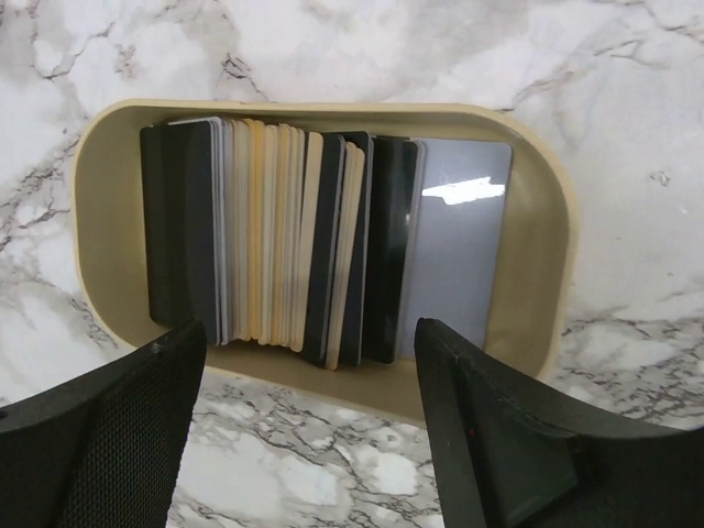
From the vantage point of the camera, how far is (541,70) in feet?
0.544

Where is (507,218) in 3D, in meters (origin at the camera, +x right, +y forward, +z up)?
(0.057, 0.177, 0.017)

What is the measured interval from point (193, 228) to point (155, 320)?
53 millimetres

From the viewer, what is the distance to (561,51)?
0.163 metres

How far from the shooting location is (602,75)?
160 mm

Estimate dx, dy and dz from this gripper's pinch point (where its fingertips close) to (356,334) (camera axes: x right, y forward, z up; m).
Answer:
(0.015, 0.030, -0.006)

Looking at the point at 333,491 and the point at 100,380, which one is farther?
the point at 333,491

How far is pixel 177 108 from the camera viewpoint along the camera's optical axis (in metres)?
0.172

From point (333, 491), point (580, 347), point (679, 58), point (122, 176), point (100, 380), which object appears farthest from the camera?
point (333, 491)

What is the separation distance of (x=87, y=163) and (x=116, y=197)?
0.020 metres

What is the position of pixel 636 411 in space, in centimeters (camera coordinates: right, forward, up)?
(10.3, 17.5, -5.4)

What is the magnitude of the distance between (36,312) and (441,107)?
10.53 inches

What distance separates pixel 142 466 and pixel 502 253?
0.449ft

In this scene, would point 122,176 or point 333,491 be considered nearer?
point 122,176

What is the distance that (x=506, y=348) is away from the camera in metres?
0.179

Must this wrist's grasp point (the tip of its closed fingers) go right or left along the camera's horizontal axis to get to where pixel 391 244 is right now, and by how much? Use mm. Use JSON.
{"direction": "right", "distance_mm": 27}

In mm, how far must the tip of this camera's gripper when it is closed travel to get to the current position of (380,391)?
41

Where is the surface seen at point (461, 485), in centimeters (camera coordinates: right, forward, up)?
(2.3, 10.2, -4.7)

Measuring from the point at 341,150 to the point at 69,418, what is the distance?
122 millimetres

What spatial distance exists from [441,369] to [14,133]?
0.270m

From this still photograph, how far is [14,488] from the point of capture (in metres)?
0.056

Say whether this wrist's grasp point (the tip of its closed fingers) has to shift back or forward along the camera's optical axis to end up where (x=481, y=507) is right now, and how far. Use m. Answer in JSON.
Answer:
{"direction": "back", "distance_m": 0.060}

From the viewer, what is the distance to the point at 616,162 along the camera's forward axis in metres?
0.163

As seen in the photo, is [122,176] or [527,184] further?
[122,176]

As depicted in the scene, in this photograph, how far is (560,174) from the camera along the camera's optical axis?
12.9 centimetres

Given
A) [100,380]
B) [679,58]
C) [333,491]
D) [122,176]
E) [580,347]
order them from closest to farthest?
[100,380] → [679,58] → [580,347] → [122,176] → [333,491]

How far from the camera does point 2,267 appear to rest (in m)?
0.280
